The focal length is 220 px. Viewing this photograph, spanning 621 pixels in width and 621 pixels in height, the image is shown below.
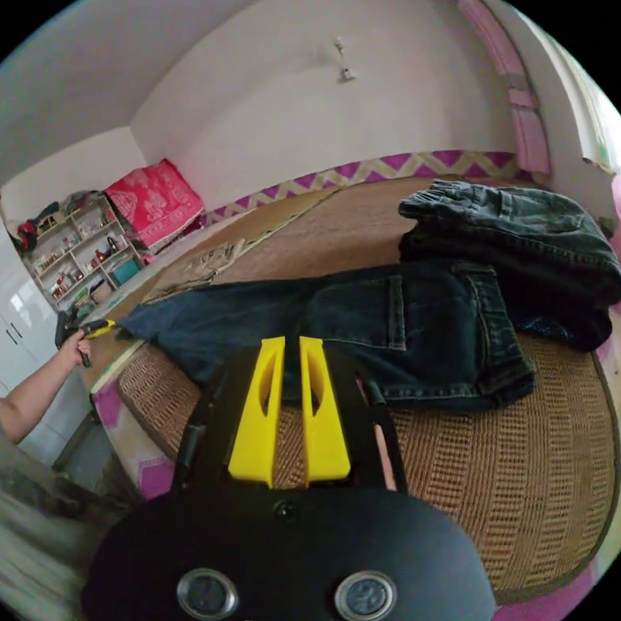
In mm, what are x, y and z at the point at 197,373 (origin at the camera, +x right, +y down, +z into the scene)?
(-203, 110, 358)

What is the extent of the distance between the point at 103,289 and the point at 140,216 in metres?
0.95

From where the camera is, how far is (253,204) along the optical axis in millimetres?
2252

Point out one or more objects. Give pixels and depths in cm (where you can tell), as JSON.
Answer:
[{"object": "woven straw mat", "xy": [543, 460]}, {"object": "blue jeans", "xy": [354, 326]}, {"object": "red cloth", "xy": [153, 200], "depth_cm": 207.2}, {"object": "folded dark garment", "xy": [520, 231]}]

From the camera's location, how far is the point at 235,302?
54.4cm

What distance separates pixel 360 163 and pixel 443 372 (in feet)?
6.29

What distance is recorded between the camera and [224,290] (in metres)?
0.61

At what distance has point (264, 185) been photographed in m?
2.07

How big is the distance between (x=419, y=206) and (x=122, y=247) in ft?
9.99

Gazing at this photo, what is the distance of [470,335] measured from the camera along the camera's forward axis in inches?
9.52

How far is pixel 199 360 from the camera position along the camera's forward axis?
1.247ft

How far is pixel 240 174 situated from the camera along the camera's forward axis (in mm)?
2065

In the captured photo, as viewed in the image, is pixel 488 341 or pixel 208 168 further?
pixel 208 168

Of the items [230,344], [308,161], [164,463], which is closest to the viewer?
[164,463]

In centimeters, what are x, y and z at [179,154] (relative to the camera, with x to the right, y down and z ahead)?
(-151.5, -195.9, 207.0)

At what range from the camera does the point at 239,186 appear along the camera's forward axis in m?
2.17

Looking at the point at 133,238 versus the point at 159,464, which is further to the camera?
the point at 133,238

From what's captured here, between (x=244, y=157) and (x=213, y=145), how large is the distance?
42.6 centimetres
